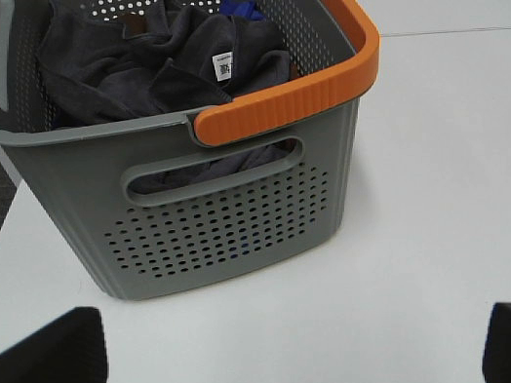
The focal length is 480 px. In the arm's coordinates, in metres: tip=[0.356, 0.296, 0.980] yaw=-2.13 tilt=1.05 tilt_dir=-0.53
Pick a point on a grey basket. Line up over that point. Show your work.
Grey basket: at (220, 224)
Going straight down, the gripper lands: below the picture
Error right in the picture ~ -0.058 m
Error up in the picture ~ 0.166 m
Picture right, in the arm's axes = (cos(yaw), sin(yaw)) = (cos(-2.13), sin(-2.13)) = (-0.531, -0.848)
Picture up, in the arm's axes = (-sin(yaw), cos(yaw)) = (0.848, -0.531)
Move = error right * picture right + error up * picture up = -0.058 * (-0.531, -0.848) + 0.166 * (0.848, -0.531) = (0.172, -0.039) m
Goal = tip + move = (0.356, 0.296) + (0.172, -0.039) = (0.528, 0.257) m
Distance to move = sqrt(0.172**2 + (-0.039)**2) = 0.176 m
Lined up already (within 0.02 m)? 0.176 >= 0.02, so no
